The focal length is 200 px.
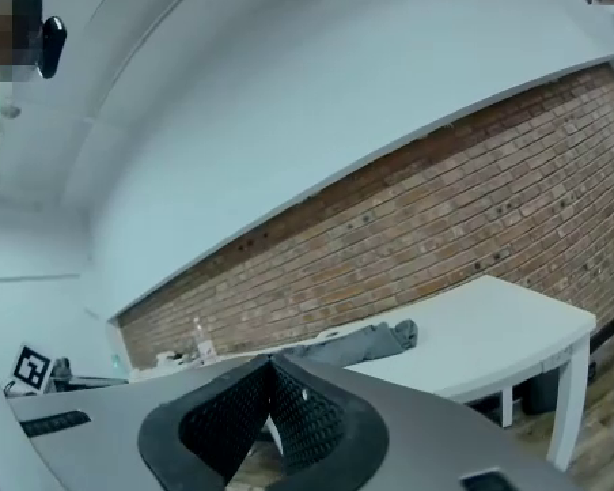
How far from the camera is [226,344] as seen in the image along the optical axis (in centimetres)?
125.7

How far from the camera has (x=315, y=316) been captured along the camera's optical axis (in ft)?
3.485

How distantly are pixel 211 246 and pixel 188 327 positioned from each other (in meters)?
0.793

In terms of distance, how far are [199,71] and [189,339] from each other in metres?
2.230

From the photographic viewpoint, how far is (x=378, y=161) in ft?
3.236

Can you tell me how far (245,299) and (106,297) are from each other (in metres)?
2.166

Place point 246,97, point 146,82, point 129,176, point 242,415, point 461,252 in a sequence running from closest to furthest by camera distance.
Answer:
point 242,415, point 461,252, point 246,97, point 146,82, point 129,176

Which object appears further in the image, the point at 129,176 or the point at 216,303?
the point at 129,176

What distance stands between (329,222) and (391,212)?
0.305 m

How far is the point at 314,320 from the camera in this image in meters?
1.065

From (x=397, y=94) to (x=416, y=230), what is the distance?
633 millimetres

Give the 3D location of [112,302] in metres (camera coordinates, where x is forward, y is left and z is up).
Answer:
(1.703, 2.273, -0.662)

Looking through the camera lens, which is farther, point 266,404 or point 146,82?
point 146,82

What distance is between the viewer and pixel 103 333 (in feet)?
5.588

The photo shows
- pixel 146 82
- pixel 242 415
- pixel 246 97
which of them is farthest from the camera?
pixel 146 82

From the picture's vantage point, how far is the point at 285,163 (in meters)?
0.997

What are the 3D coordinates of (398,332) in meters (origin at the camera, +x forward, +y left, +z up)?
(0.518, -0.253, -0.229)

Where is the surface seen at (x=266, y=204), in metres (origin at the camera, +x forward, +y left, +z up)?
(1.024, 0.200, 0.210)

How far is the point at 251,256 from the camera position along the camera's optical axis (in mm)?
1206

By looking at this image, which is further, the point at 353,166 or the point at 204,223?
the point at 204,223

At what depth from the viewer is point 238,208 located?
1085mm

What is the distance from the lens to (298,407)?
0.245 feet

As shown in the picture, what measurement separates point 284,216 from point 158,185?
1131 millimetres
